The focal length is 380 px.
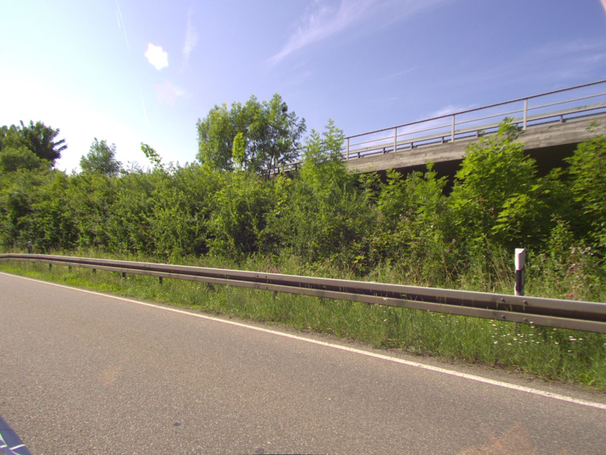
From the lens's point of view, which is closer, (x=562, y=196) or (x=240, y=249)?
(x=562, y=196)

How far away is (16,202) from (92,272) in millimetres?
14744

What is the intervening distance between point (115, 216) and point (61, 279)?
17.5 feet

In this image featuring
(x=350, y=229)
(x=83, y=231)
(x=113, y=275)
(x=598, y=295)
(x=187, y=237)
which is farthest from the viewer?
(x=83, y=231)

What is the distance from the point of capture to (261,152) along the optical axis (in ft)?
58.6

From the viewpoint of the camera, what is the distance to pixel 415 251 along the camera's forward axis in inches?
347

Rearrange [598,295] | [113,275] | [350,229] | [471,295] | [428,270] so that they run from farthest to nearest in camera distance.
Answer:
[113,275]
[350,229]
[428,270]
[471,295]
[598,295]

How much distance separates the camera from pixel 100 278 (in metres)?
11.2

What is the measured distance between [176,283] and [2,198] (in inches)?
755

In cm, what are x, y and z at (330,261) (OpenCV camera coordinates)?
(69, 85, 979)

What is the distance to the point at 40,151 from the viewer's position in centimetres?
3727

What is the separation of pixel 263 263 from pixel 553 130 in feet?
33.1

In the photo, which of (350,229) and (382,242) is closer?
(382,242)

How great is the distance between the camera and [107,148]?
85.6 feet

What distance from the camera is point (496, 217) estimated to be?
8241 millimetres

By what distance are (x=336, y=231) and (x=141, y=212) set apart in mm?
9060

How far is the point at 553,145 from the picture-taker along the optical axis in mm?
12364

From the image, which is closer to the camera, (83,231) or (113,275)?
(113,275)

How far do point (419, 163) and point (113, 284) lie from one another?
11.7 meters

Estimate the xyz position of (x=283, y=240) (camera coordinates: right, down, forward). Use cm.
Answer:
(-58, 37, 1115)

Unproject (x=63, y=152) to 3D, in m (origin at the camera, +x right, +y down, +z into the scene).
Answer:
(-25.62, -7.78, 39.21)

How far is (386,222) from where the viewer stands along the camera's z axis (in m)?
9.98

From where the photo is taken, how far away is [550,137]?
1242cm
